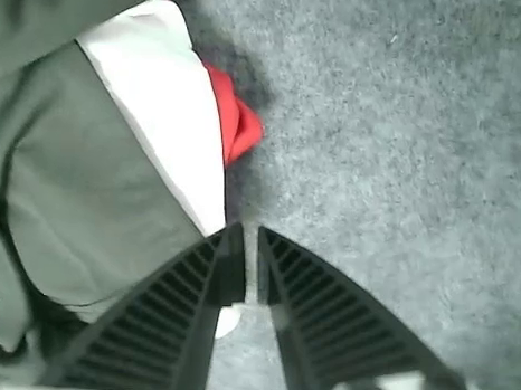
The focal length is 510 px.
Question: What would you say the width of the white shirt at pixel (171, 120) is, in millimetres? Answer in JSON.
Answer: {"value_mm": 30}

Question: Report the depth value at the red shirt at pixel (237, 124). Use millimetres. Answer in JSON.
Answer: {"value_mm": 182}

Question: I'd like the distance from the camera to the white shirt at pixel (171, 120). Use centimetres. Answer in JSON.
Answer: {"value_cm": 17.2}

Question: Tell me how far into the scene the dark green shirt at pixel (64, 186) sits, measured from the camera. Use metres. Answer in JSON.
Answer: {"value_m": 0.173}

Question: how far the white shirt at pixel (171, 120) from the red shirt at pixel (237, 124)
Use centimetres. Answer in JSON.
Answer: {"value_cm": 2.4}

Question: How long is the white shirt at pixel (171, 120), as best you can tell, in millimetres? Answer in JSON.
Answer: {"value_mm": 67}

